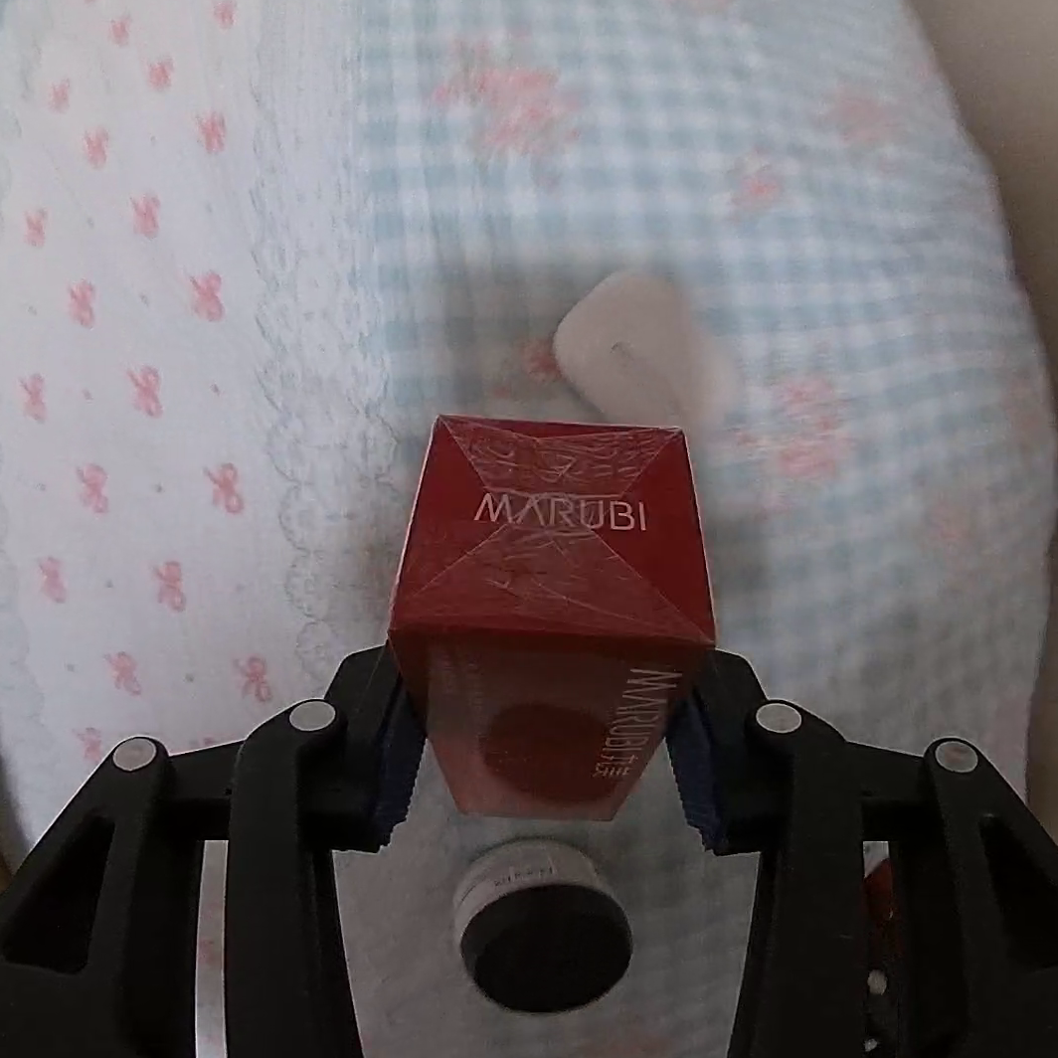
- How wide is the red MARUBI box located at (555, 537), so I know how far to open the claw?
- It's about 1.7 inches across.
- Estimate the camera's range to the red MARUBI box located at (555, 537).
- The red MARUBI box located at (555, 537) sits about 3.5 inches away.
